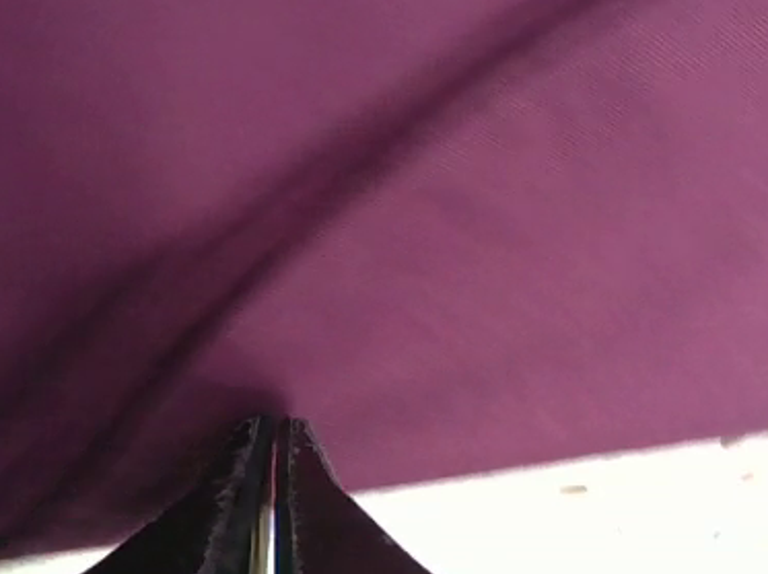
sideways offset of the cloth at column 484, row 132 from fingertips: 4 centimeters right.
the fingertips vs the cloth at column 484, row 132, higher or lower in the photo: Lower.
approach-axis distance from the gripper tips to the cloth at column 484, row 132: 3 centimeters.
